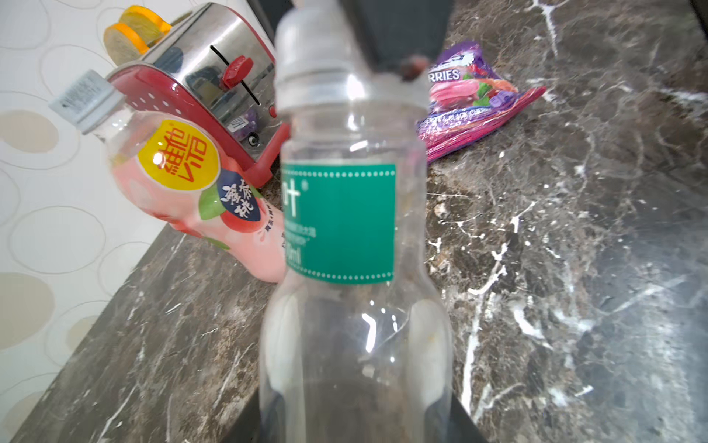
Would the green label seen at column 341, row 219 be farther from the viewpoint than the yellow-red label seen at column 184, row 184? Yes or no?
no
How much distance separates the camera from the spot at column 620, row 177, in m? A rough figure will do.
0.19 m
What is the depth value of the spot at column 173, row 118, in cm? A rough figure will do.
16 cm
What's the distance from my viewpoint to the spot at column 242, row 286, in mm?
302 mm
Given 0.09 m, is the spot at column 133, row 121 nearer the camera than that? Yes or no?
no
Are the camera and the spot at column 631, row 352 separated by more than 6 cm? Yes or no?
yes
